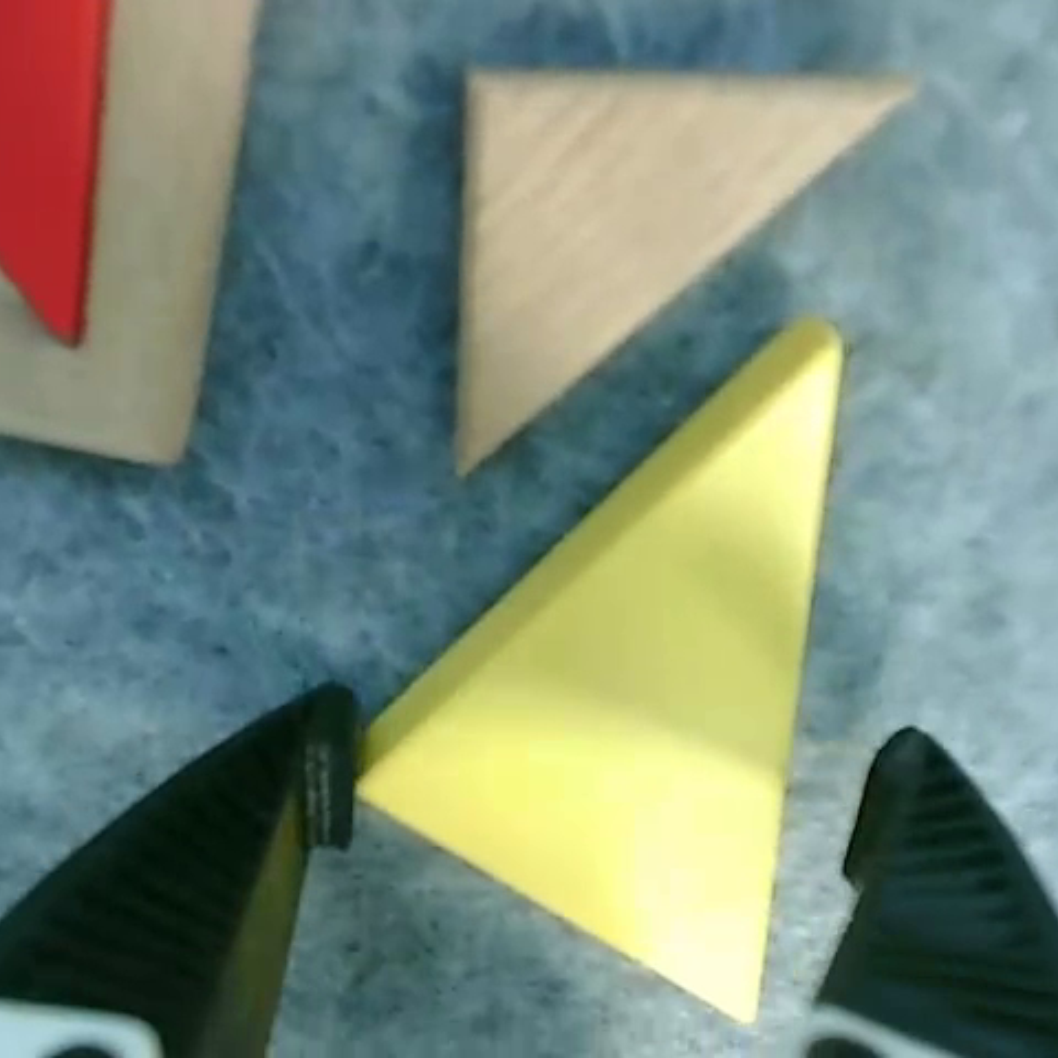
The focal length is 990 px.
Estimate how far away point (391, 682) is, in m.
0.11
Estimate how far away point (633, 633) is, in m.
0.10
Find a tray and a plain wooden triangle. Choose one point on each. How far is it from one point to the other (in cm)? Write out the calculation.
Tray: at (159, 287), depth: about 8.3 cm
Plain wooden triangle: at (609, 199), depth: about 7.9 cm
Offset in the image plane: about 3.7 cm
Depth offset = 8.3 - 7.9 = 0.4 cm
Distance = sqrt(offset in the image plane^2 + depth offset^2) = sqrt(3.7^2 + 0.4^2) = 3.7 cm
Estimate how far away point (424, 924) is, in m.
0.13
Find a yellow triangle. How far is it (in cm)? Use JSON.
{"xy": [653, 706], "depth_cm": 10.4}
